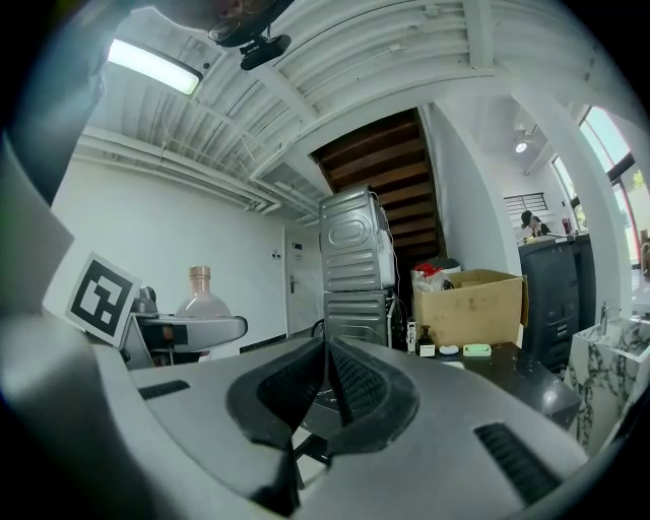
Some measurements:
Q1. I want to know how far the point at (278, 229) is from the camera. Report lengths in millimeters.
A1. Around 2744 mm

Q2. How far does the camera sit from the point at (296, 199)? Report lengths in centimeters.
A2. Around 233.6 cm

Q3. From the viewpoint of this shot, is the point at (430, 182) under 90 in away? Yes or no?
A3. Yes

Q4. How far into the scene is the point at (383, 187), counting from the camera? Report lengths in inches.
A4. Around 68.6 in

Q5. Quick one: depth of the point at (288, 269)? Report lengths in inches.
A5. Around 110.9 in

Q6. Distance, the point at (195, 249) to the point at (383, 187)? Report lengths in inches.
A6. Around 96.8 in

